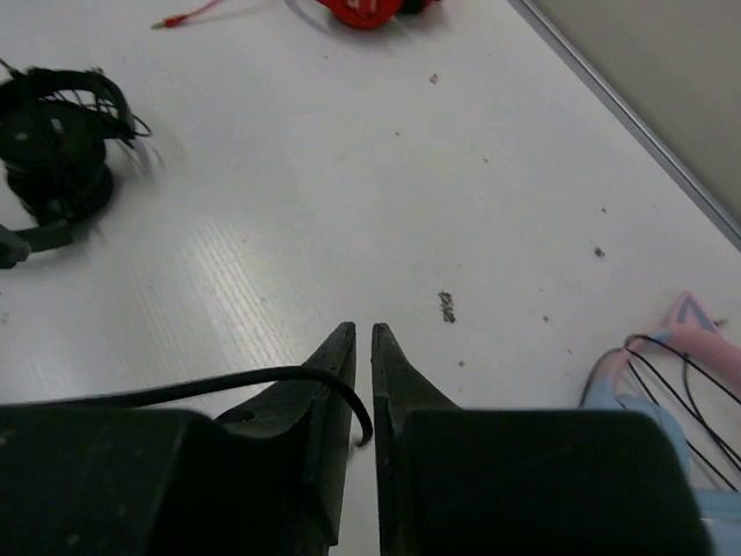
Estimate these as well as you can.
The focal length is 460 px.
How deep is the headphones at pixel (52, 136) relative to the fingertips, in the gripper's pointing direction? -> 204 millimeters
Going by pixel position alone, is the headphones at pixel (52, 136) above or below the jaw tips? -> above
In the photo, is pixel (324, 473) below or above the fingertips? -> below
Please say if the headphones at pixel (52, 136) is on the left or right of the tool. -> left
